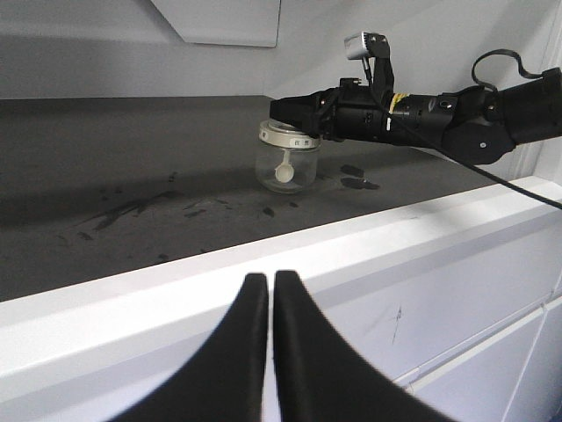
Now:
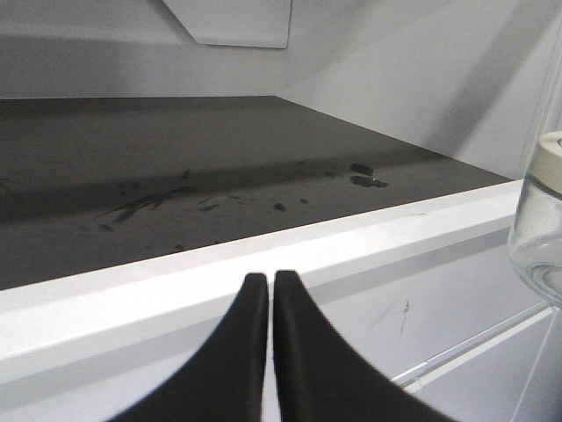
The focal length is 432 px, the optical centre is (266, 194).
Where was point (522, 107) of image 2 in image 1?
hidden
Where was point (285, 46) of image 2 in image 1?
[274, 45]
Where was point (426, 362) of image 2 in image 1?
[418, 368]
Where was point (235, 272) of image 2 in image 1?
[223, 283]
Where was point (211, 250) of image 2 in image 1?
[197, 259]
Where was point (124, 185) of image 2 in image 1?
[106, 190]
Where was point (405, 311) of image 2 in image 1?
[397, 318]
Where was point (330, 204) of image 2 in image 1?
[321, 208]
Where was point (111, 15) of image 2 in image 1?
[94, 13]
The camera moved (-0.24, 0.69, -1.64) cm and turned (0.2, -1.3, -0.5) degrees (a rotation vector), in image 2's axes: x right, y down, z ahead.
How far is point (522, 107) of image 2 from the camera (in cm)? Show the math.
Match in image 1: hidden, so can't triangulate
Depth by eye ≈ 66.1 cm
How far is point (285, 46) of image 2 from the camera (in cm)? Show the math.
Match in image 1: (274, 45)
Lens distortion: small
Without the rotation = (274, 45) rotated by (-0.2, 1.3, 0.5) degrees = (285, 47)
Shift in y = 47 - 46 = 1 px, too small to triangulate
Depth by eye ≈ 114.6 cm
